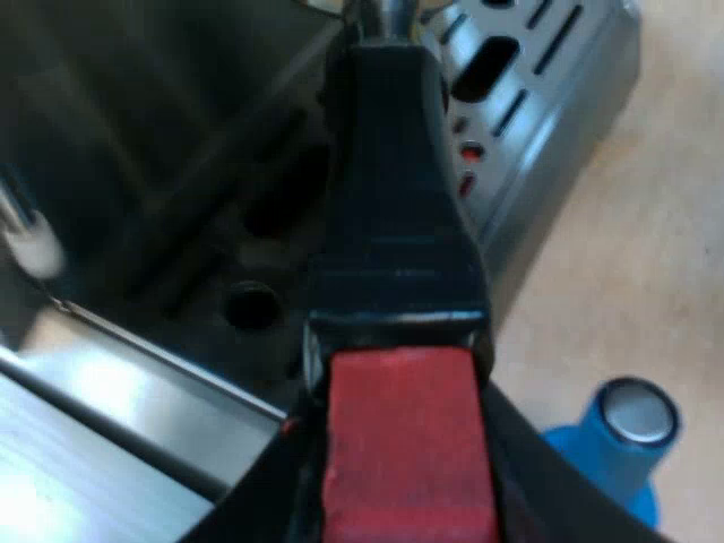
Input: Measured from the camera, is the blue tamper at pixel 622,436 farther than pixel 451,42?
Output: Nope.
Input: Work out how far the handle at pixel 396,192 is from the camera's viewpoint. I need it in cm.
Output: About 10.9 centimeters.
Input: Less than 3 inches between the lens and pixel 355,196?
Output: Nope.
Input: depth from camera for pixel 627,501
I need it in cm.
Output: About 22.1 centimeters.
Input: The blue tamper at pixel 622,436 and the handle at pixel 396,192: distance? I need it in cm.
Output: About 12.3 centimeters.
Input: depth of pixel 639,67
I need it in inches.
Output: About 15.2 inches.
